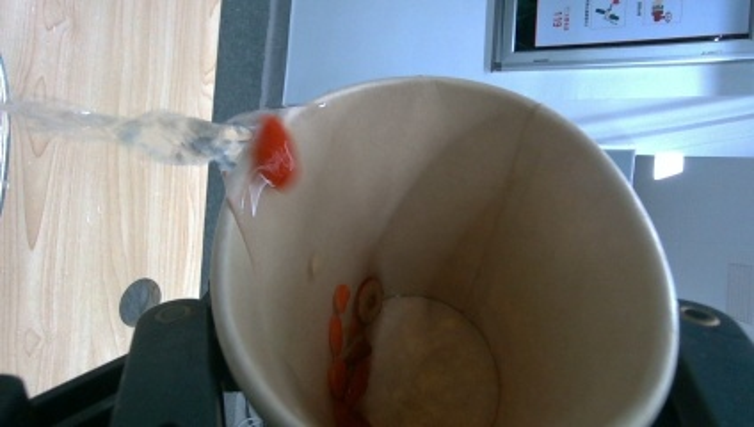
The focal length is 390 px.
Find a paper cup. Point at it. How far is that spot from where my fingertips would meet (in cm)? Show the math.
Where the fingertips would meet: pixel (406, 235), depth ≈ 11.2 cm
Paper cup: pixel (445, 258), depth ≈ 14.0 cm
Ahead = object depth - fingertip depth = 14.0 - 11.2 = 2.8 cm
Right of the fingertips ≈ 1.6 cm
Down from the fingertips ≈ 1.0 cm
Distance = sqrt(ahead^2 + right^2 + down^2) = sqrt(2.8^2 + 1.6^2 + 1.0^2) = 3.4 cm
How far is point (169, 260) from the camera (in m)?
0.43
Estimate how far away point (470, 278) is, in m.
0.14
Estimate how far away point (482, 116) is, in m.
0.09
